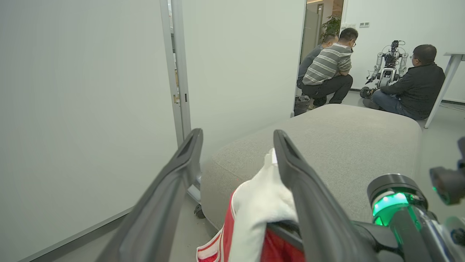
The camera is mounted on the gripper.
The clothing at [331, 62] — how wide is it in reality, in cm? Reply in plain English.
In reality, the clothing at [331, 62] is 28.3 centimetres wide.
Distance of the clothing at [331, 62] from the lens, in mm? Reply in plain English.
The distance between the lens and the clothing at [331, 62] is 1713 millimetres.
